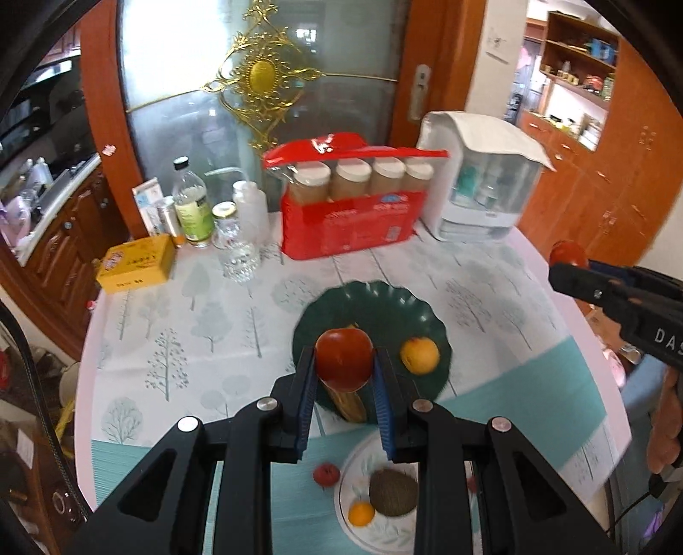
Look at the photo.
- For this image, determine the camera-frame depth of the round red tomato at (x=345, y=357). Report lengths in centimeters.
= 11
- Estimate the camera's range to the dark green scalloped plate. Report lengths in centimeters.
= 44
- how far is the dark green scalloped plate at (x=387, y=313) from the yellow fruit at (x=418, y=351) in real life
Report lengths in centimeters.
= 10
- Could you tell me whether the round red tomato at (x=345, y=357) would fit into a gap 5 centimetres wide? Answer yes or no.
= Yes
